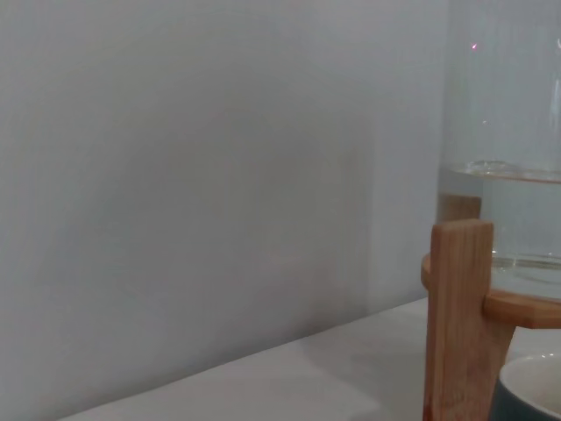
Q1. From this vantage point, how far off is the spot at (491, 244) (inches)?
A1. 11.2 in

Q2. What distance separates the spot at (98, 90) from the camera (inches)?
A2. 13.4 in

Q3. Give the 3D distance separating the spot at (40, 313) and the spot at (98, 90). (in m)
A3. 0.147 m

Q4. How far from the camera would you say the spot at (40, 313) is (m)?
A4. 0.343 m

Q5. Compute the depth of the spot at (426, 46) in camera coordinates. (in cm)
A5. 52.5 cm

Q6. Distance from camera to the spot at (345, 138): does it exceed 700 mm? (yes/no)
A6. no

